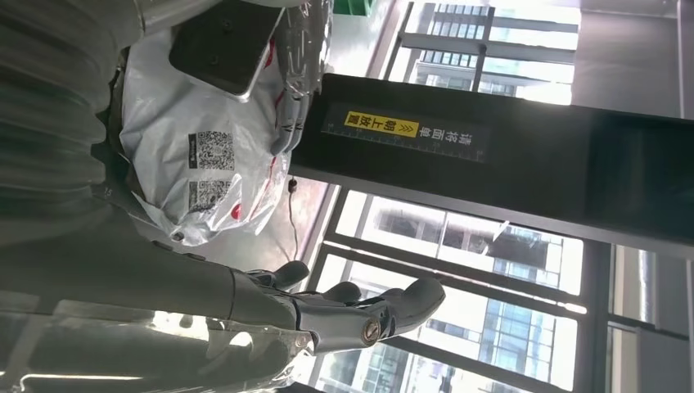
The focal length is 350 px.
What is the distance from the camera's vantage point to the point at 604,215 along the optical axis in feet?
1.173
